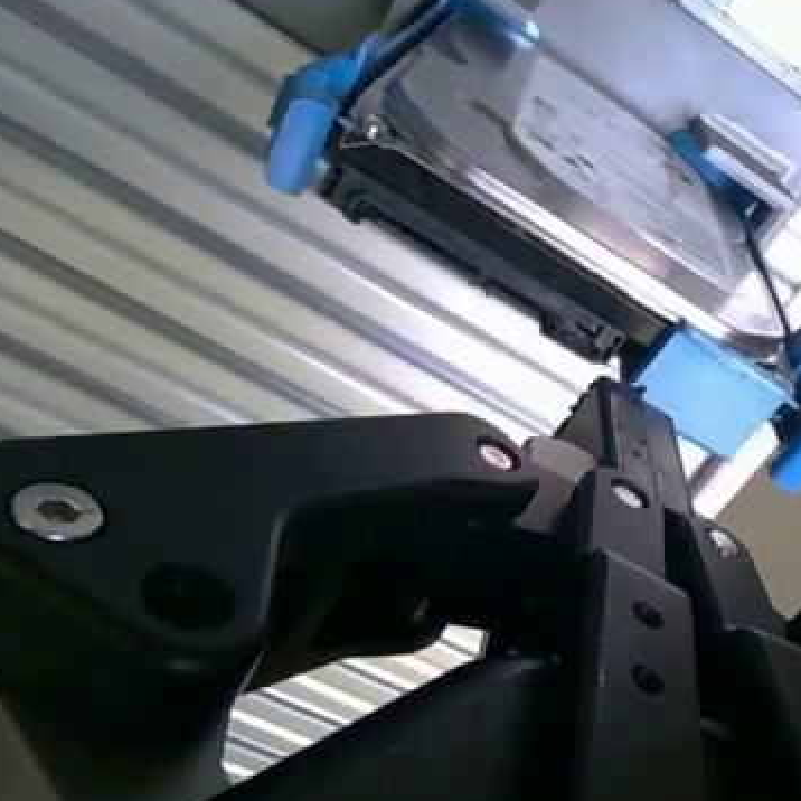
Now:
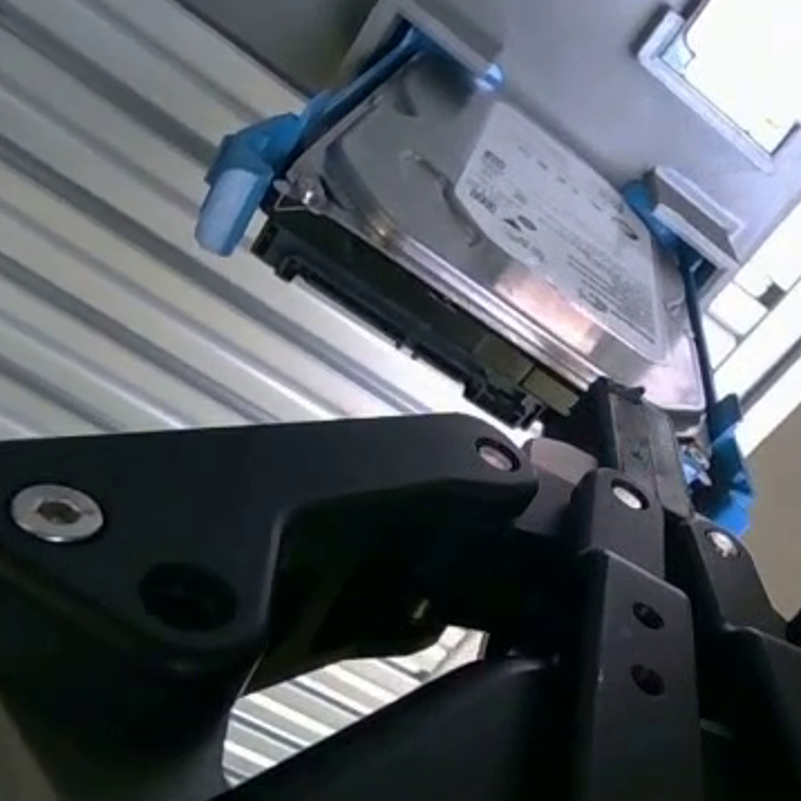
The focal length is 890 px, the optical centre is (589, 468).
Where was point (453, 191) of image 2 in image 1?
[511, 131]
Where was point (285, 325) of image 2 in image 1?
[334, 306]
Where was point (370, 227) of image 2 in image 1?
[437, 160]
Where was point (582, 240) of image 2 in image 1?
[640, 180]
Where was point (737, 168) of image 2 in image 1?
[785, 107]
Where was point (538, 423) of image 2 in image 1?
[615, 359]
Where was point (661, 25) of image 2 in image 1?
out of view
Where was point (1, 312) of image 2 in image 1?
[55, 314]
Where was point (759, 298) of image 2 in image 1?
out of view
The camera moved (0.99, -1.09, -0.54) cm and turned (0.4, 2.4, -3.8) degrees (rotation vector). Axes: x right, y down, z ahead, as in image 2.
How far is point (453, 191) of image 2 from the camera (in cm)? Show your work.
Match in image 1: (511, 131)
Lens distortion: small
Without the rotation = (511, 131) rotated by (-0.4, -2.4, 3.8) degrees = (496, 131)
Parallax in y = 131 − 191 = -60 px
Pixels from centre = 131 − 468 = -337 px
Depth = (focal length × move down − pixels from centre × move ahead) ÷ parallax = (890 × (-1.09) − (-337) × (-0.54)) ÷ (-60) = (-970.1 − 181.98) ÷ (-60) = -1152.08 ÷ (-60) = 19.2 cm
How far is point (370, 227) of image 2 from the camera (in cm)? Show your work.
Match in image 1: (437, 160)
Lens distortion: small
Without the rotation = (437, 160) rotated by (-0.4, -2.4, 3.8) degrees = (420, 154)
Parallax in y = 154 − 227 = -73 px
Pixels from centre = 154 − 468 = -314 px
Depth = (focal length × move down − pixels from centre × move ahead) ÷ parallax = (890 × (-1.09) − (-314) × (-0.54)) ÷ (-73) = (-970.1 − 169.56) ÷ (-73) = -1139.66 ÷ (-73) = 15.6 cm
